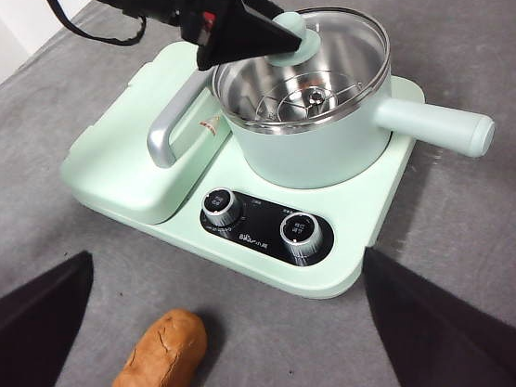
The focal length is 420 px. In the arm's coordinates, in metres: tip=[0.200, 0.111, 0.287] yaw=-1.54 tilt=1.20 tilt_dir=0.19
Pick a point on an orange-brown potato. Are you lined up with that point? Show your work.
Orange-brown potato: at (162, 350)
Spot straight below the gripper: below the picture
Error right in the picture: about -0.138 m
Error up in the picture: about 0.072 m
Picture right, in the arm's axes = (cos(yaw), sin(yaw)) = (cos(-1.54), sin(-1.54)) = (0.031, -1.000)
Picture up, in the arm's axes = (-sin(yaw), cos(yaw)) = (1.000, 0.031)
Move = error right * picture right + error up * picture up = -0.138 * (0.031, -1.000) + 0.072 * (1.000, 0.031) = (0.068, 0.140) m
Goal = tip + move = (0.200, 0.111) + (0.068, 0.140) = (0.268, 0.251) m
Length of the move = sqrt(0.068^2 + 0.140^2) = 0.156 m
Lined up (within 0.02 m)? 0.156 >= 0.02, so no
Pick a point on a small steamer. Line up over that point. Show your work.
Small steamer: at (313, 150)
Spot straight below the gripper: below the picture
Error right in the picture: about 0.021 m
Error up in the picture: about 0.189 m
Picture right, in the arm's axes = (cos(yaw), sin(yaw)) = (cos(-1.54), sin(-1.54)) = (0.031, -1.000)
Picture up, in the arm's axes = (-sin(yaw), cos(yaw)) = (1.000, 0.031)
Move = error right * picture right + error up * picture up = 0.021 * (0.031, -1.000) + 0.189 * (1.000, 0.031) = (0.190, -0.015) m
Goal = tip + move = (0.200, 0.111) + (0.190, -0.015) = (0.390, 0.096) m
Length of the move = sqrt(0.190^2 + (-0.015)^2) = 0.191 m
Lined up before the move (within 0.02 m)? 0.191 >= 0.02, so no
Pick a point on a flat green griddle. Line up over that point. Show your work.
Flat green griddle: at (122, 160)
Spot straight below the gripper: below the picture
Error right in the picture: about -0.181 m
Error up in the picture: about 0.260 m
Picture right, in the arm's axes = (cos(yaw), sin(yaw)) = (cos(-1.54), sin(-1.54)) = (0.031, -1.000)
Picture up, in the arm's axes = (-sin(yaw), cos(yaw)) = (1.000, 0.031)
Move = error right * picture right + error up * picture up = -0.181 * (0.031, -1.000) + 0.260 * (1.000, 0.031) = (0.254, 0.189) m
Goal = tip + move = (0.200, 0.111) + (0.254, 0.189) = (0.454, 0.300) m
Length of the move = sqrt(0.254^2 + 0.189^2) = 0.317 m
Lined up before the move (within 0.02 m)? 0.317 >= 0.02, so no
